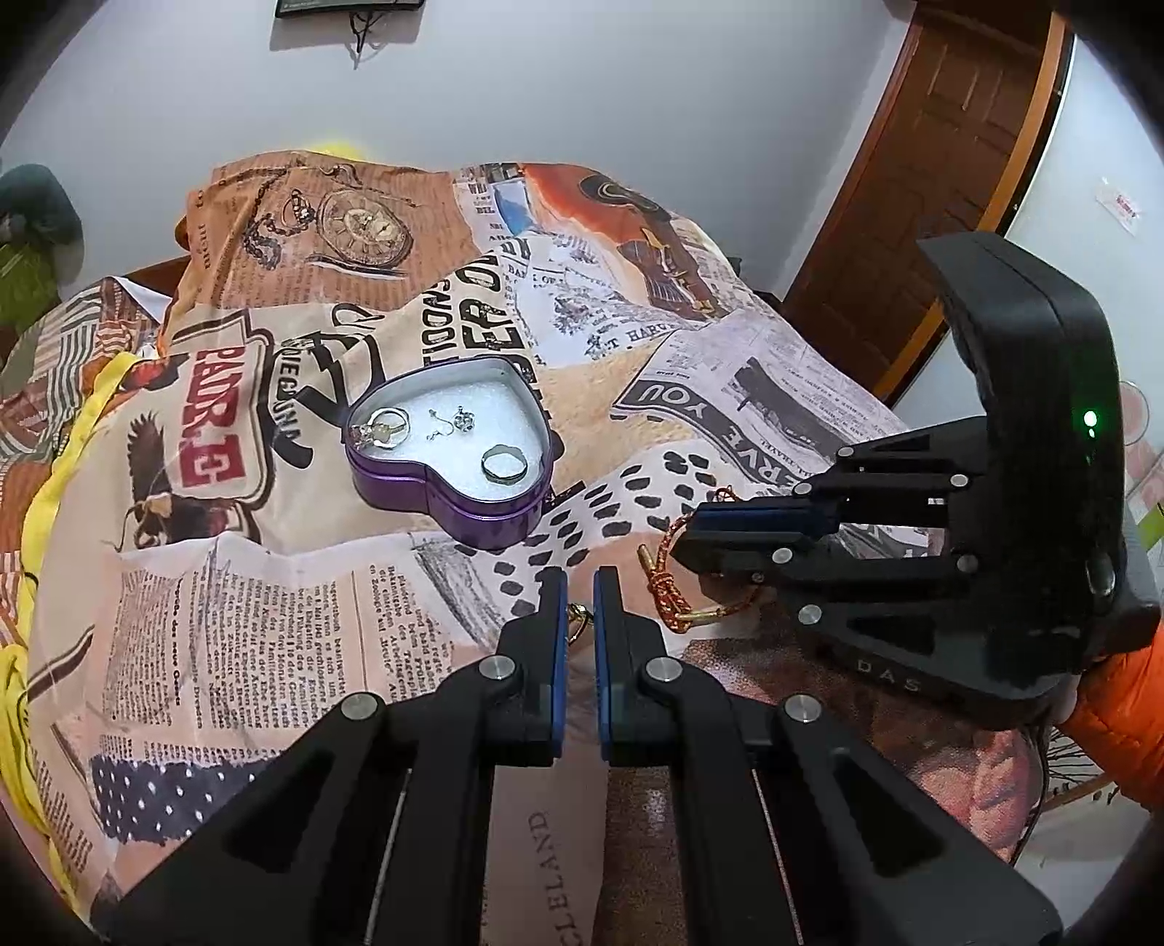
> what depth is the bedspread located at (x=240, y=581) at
approx. 14.1cm
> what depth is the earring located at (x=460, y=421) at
approx. 21.8cm
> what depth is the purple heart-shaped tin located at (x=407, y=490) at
approx. 18.9cm
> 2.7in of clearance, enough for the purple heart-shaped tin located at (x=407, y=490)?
no
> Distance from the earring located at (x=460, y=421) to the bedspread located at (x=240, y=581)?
approx. 13.2cm
